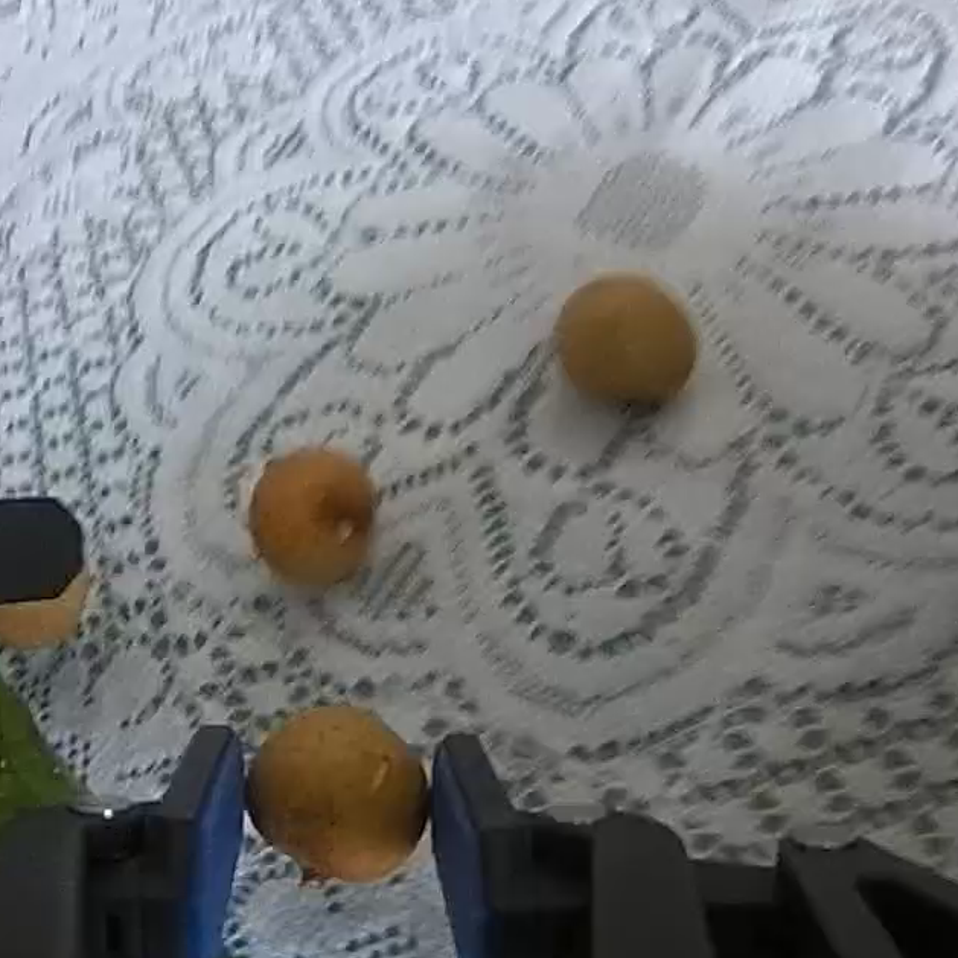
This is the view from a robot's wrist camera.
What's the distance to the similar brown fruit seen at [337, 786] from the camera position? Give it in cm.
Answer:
13.0 centimetres from the camera.
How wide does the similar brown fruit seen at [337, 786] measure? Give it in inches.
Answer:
That'd be about 0.9 inches.
